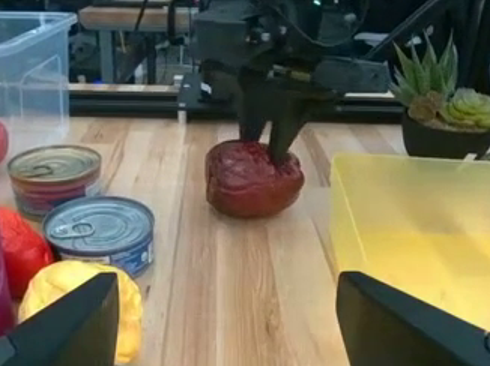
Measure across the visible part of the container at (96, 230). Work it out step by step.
True span ≈ 8.8 cm
Edge pixels: (46, 216), (153, 243)
Span in pixels = √((153 − 46)² + (243 − 216)²) = 110 px
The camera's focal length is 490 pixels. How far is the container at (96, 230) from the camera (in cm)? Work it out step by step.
Depth = focal length × true span / span in pixels = 490 × 8.8 / 110 = 39.2 cm
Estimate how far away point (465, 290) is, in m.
0.36
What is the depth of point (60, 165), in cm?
45.1
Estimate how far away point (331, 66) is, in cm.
34.5
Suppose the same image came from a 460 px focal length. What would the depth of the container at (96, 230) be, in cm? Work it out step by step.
Depth = focal length × true span / span in pixels = 460 × 8.8 / 110 = 36.8 cm
